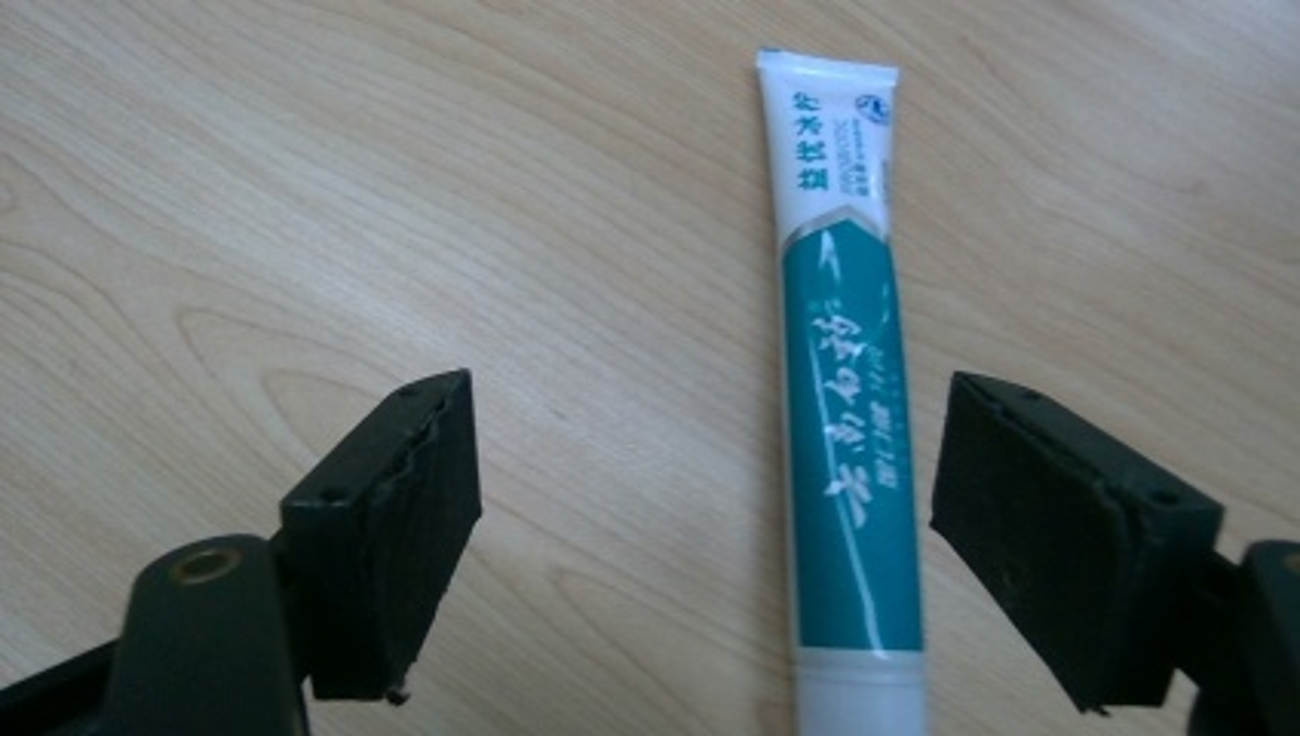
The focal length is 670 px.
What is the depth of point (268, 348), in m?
0.17
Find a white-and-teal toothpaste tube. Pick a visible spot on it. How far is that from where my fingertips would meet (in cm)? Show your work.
Where the fingertips would meet: pixel (701, 406), depth ≈ 11.2 cm
White-and-teal toothpaste tube: pixel (829, 99), depth ≈ 20.2 cm
Forward = object depth - fingertip depth = 20.2 - 11.2 = 9.0 cm
Right of the fingertips ≈ 4.6 cm
Down from the fingertips ≈ -8.8 cm
Straight-line distance = sqrt(forward^2 + right^2 + down^2) = sqrt(9.0^2 + 4.6^2 + (-8.8)^2) = 13.4 cm
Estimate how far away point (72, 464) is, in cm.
15.7
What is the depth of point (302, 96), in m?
0.20
